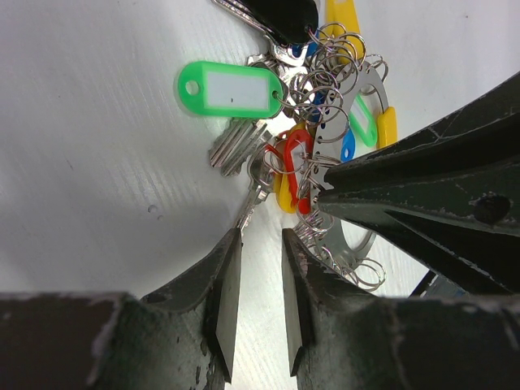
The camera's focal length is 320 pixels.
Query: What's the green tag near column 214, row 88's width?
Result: 2.2 cm.
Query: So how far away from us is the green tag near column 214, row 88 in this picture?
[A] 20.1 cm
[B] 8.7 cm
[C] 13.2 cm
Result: C
